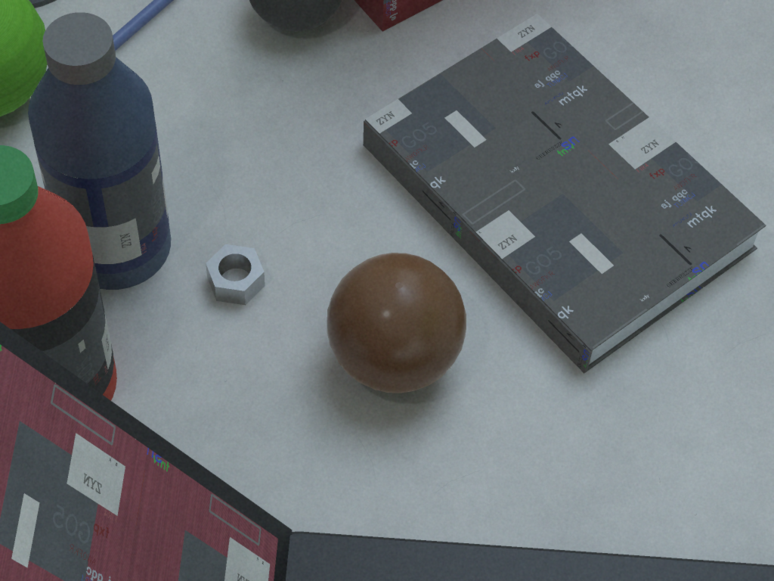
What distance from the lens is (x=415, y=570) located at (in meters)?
0.779

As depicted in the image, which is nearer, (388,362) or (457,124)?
(388,362)

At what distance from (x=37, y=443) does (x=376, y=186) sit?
1.011 ft

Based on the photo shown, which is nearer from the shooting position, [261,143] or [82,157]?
[82,157]

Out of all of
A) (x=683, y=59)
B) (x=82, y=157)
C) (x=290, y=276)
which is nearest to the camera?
(x=82, y=157)

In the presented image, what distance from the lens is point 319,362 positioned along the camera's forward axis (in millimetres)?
848

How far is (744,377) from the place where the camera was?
0.852 m

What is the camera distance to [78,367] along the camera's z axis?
781mm

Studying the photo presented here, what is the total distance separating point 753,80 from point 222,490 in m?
0.396

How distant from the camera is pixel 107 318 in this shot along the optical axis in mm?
858

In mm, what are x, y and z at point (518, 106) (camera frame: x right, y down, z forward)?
(69, -97, 909)

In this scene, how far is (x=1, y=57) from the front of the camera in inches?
34.36

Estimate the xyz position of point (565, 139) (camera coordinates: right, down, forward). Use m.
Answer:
(0.093, -0.078, 0.899)

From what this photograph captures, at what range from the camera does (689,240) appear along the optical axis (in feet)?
2.845

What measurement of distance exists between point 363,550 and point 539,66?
0.290 meters

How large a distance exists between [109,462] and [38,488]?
45 mm

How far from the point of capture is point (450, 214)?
87.7 cm
